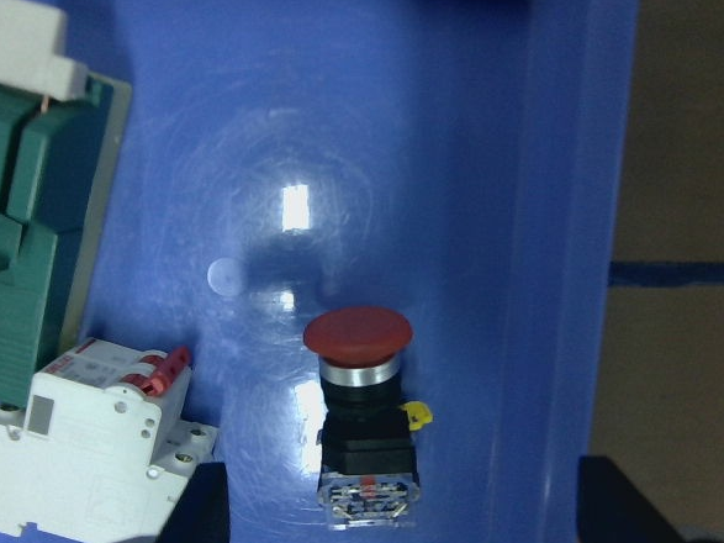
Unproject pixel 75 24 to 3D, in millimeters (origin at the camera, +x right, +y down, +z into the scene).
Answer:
(-100, -87, 198)

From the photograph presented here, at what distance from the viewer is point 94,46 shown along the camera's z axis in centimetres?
20.0

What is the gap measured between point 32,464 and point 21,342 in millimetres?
44

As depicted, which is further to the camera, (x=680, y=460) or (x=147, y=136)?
(x=680, y=460)

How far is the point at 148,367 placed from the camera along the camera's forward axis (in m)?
0.210

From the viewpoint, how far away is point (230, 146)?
0.208 metres

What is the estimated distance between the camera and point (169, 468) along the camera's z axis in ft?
0.655

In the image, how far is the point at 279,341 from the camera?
0.224 m

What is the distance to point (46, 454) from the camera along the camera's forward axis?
19.6cm

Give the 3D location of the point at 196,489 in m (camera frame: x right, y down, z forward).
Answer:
(-0.038, 0.050, 0.130)

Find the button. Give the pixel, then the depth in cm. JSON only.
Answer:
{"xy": [360, 414], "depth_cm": 20.1}

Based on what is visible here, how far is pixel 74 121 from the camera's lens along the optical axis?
0.577ft

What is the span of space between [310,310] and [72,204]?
0.299 ft

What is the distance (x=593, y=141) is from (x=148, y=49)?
6.07 inches

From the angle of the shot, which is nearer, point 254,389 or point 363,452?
point 363,452

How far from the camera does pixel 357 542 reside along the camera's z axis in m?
0.242

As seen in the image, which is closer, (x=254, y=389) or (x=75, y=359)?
(x=75, y=359)
